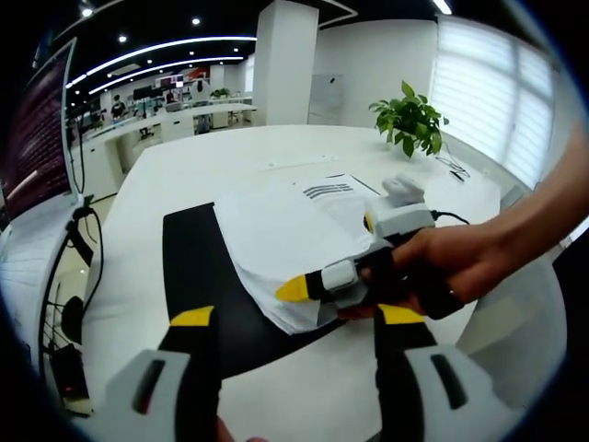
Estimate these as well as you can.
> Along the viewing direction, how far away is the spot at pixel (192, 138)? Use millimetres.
811mm
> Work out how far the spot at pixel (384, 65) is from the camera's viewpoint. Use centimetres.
191.8cm
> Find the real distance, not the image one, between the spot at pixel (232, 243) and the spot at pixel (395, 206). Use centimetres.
23.8cm
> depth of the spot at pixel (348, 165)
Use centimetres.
61.1cm
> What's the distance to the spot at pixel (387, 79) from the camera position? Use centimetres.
198.6cm
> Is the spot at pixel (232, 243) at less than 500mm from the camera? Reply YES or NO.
YES
